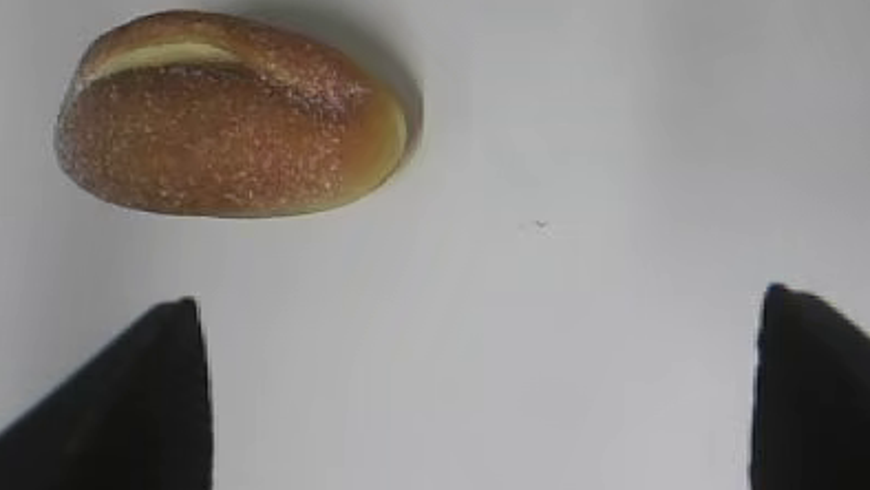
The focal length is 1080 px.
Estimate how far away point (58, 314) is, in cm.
39.0
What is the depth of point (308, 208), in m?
0.324
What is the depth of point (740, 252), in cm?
30.7
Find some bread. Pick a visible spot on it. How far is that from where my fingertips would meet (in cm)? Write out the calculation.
Where the fingertips would meet: pixel (478, 372), depth ≈ 12.1 cm
Bread: pixel (197, 113), depth ≈ 30.8 cm
Forward = object depth - fingertip depth = 30.8 - 12.1 = 18.7 cm
Right of the fingertips ≈ -8.2 cm
Down from the fingertips ≈ -3.4 cm
Straight-line distance = √(forward² + right² + down²) = √(18.7² + (-8.2)² + (-3.4)²) = 20.7 cm
